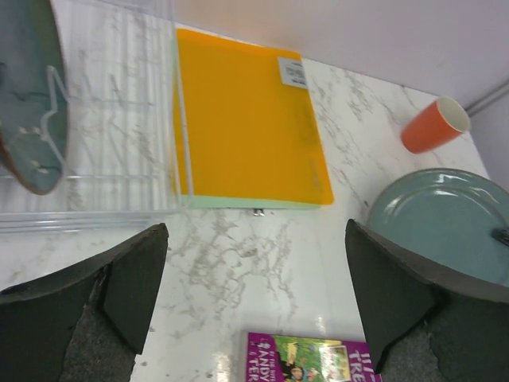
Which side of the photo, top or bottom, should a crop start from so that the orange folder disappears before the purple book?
Top
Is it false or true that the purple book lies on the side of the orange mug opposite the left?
False
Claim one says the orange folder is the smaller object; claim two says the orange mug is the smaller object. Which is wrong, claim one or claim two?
Claim one
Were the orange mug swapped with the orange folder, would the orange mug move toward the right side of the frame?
No
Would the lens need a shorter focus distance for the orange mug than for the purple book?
No
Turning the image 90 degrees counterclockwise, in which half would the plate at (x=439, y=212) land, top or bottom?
Top
